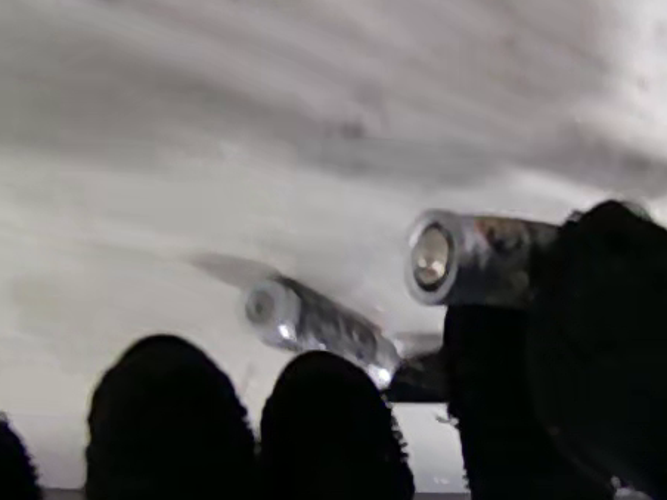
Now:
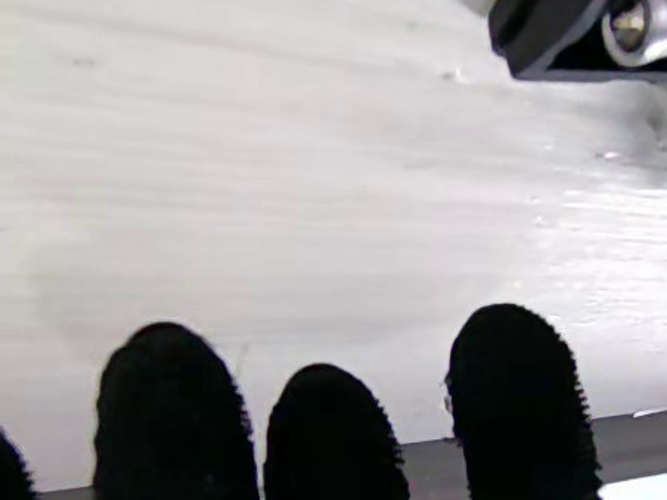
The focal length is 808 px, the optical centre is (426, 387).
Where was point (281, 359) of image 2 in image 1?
hidden
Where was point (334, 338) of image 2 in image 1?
hidden
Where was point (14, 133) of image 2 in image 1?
hidden
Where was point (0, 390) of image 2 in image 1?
hidden
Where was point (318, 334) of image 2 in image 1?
hidden
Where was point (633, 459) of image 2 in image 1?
out of view
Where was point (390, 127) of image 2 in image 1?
hidden
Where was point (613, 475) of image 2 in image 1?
out of view
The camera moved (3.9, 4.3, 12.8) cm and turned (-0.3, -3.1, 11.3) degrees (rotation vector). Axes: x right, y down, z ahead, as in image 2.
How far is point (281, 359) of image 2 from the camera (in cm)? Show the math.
In image 1: hidden, so can't triangulate
Depth by eye ≈ 26.1 cm
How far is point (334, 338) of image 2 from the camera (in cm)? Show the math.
In image 1: hidden, so can't triangulate
Depth by eye ≈ 25.3 cm
